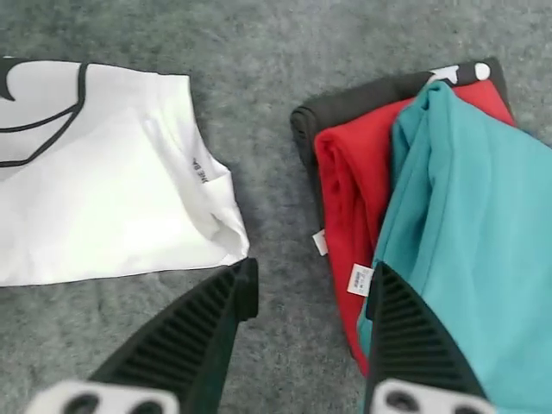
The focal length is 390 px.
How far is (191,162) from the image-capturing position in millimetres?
232

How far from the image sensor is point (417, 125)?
19.7cm

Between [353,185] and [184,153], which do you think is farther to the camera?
[184,153]

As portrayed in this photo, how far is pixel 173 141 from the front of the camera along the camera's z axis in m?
0.23

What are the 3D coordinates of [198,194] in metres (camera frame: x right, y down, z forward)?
(-0.050, -0.008, 0.228)

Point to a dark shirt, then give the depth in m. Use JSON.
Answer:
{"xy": [345, 103], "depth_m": 0.226}

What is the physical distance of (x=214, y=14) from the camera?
0.818ft

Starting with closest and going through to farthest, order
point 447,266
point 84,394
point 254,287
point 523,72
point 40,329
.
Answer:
point 84,394 → point 254,287 → point 447,266 → point 40,329 → point 523,72

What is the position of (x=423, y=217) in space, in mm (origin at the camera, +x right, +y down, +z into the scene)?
(68, 5, 189)

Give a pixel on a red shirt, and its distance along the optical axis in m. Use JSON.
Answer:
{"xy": [345, 181], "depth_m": 0.197}

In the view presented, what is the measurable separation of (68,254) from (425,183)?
201 mm

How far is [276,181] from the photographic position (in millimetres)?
250

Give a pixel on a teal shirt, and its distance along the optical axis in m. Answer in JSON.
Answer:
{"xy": [467, 224], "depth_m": 0.181}

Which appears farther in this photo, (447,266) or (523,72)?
(523,72)

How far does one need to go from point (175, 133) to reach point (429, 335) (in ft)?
0.60

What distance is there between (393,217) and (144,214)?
0.14m

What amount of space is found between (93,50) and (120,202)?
0.318 ft

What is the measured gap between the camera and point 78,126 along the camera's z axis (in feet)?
0.74

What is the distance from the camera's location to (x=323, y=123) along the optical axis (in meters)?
0.21

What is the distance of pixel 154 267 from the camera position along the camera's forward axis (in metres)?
0.23
